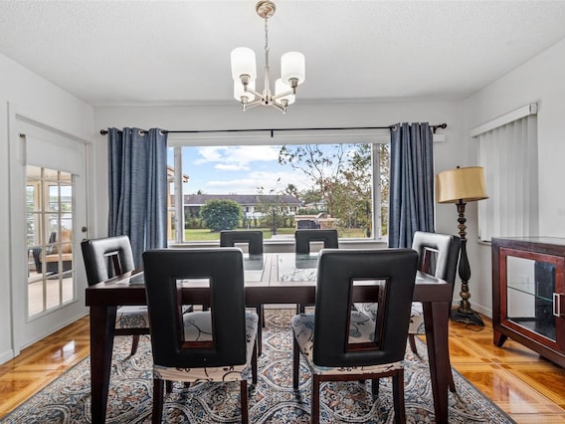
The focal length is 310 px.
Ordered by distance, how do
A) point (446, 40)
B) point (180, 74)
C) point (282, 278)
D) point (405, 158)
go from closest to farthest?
1. point (282, 278)
2. point (446, 40)
3. point (180, 74)
4. point (405, 158)

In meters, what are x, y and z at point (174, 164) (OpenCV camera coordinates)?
(-1.29, -0.56, 3.64)

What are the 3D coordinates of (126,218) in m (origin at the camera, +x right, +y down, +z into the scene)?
(-1.66, 0.07, 3.25)

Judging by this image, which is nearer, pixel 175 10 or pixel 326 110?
pixel 175 10

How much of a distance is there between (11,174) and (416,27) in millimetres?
3151

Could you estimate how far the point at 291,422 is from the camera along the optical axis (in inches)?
62.1

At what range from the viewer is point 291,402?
1738 millimetres

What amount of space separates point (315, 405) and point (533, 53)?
3024mm

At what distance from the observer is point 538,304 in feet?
7.21

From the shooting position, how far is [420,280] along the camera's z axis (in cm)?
161

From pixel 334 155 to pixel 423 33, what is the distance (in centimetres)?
162

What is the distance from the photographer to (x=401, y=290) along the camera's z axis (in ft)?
4.26

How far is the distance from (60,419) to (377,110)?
3.67 metres

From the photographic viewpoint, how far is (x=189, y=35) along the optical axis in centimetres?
211

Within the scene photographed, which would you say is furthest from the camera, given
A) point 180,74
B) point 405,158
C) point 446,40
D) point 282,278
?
point 405,158

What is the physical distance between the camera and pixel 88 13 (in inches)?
73.2

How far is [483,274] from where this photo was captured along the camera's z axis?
3.26 metres

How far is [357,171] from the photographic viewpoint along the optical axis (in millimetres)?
3634

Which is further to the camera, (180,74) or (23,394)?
(180,74)

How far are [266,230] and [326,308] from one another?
241cm

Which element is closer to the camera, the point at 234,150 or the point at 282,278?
the point at 282,278

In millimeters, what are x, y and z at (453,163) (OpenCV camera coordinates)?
(1900, -538, 3491)

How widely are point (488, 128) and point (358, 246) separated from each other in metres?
1.74
